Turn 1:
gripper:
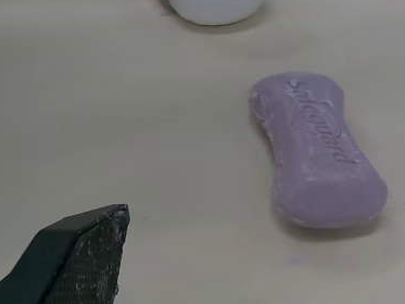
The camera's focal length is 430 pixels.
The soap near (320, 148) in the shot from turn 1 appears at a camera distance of 17.4 centimetres.
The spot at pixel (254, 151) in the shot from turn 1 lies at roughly 20.3 centimetres from the camera.
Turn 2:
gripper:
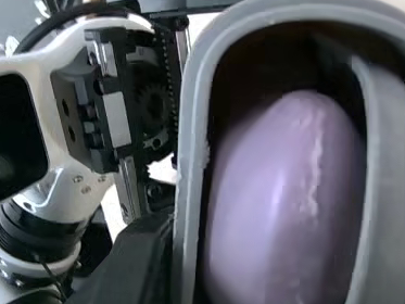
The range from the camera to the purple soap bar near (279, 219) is 5.5 centimetres.
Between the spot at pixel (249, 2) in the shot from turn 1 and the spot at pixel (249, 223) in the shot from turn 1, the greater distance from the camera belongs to the spot at pixel (249, 2) in the shot from turn 1.
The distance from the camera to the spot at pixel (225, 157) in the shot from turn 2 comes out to 6.7 centimetres.
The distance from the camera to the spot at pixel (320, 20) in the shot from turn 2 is 6.6 centimetres.
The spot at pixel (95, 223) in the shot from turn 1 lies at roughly 8.4 centimetres from the camera.
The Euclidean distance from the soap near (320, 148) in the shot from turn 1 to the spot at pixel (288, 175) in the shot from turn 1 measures 1.8 centimetres.
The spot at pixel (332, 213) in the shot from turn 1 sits 16.3 centimetres from the camera.
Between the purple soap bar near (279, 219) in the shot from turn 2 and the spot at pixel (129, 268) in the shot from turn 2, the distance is 2.5 centimetres.
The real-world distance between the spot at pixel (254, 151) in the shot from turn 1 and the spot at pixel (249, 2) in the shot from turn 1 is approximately 12.0 centimetres.
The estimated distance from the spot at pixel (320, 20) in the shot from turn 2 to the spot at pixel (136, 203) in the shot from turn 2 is 10.4 centimetres.
